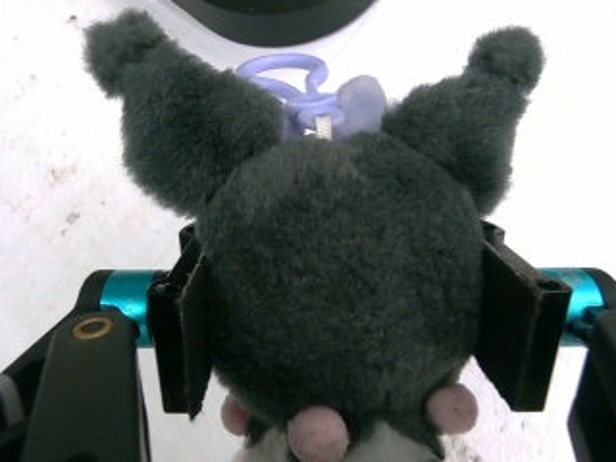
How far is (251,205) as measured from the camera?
6.3 cm

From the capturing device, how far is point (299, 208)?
0.198ft

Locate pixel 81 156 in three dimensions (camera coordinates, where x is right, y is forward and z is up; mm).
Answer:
(-143, 258, 47)

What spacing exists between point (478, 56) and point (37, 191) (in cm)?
26.8

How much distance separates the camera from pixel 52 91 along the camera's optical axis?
0.271 m

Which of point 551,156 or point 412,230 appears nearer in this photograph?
point 412,230

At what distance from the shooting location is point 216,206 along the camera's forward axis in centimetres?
6.7

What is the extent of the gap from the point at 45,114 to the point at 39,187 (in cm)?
5.1

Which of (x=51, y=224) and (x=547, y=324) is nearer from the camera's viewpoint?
(x=547, y=324)

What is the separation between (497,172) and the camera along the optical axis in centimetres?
7.7

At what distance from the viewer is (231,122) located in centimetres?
6.9

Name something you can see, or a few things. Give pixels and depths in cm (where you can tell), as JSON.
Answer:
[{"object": "lilac clasp", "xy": [299, 87]}, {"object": "dark grey plush toy", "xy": [337, 280], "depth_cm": 5.9}]

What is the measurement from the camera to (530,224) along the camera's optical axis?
0.738 feet

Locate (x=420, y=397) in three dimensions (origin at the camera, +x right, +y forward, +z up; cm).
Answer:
(1.8, 6.9, -2.7)

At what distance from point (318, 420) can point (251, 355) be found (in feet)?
0.044

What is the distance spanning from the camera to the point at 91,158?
0.257 meters

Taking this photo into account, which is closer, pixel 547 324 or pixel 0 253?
pixel 547 324
